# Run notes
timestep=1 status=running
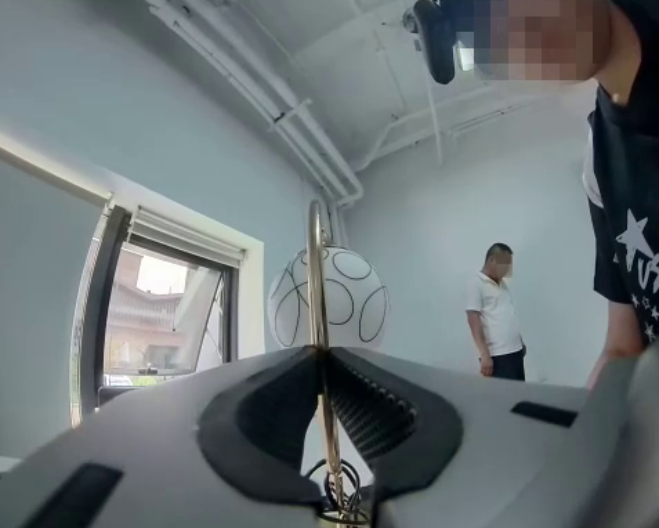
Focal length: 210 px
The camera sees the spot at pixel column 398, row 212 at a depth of 214 centimeters.
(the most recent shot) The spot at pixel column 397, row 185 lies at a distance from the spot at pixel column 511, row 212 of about 123 centimeters.
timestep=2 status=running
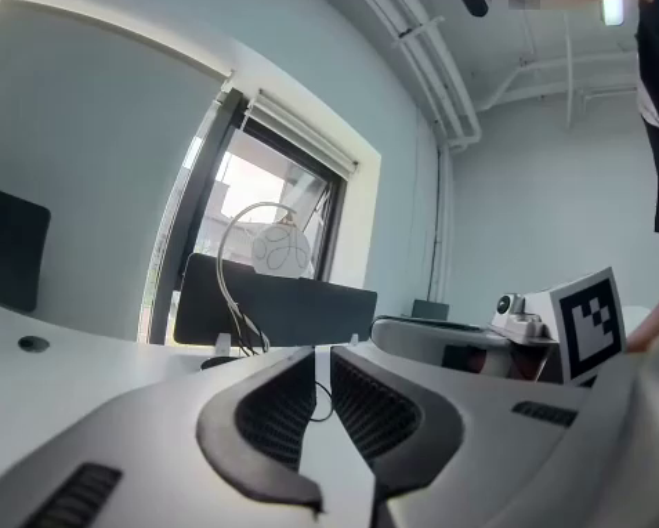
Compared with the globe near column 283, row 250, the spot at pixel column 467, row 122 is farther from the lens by 124 centimeters.
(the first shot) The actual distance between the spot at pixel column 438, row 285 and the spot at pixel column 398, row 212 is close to 86 centimeters.
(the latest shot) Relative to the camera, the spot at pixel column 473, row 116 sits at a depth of 149 centimeters.
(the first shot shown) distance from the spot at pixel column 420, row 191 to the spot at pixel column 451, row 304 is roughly 121 centimeters
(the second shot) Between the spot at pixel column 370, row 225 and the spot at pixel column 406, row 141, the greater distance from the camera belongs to the spot at pixel column 406, row 141.
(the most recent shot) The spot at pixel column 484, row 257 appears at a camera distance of 167 centimeters.
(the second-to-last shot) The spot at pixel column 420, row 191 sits 209 centimeters from the camera.
